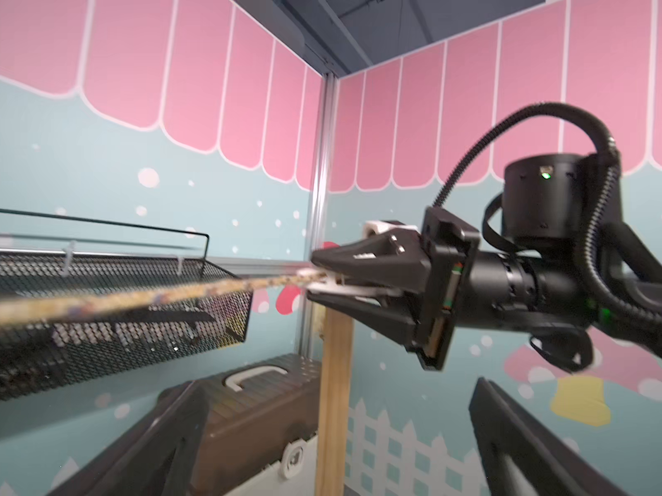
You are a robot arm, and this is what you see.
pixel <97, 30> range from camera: 400 millimeters.
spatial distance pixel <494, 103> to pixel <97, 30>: 669 millimeters.
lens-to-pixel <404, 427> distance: 591 millimeters.
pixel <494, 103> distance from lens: 529 millimeters.
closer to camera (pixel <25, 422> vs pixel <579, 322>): Pixel <579, 322>.
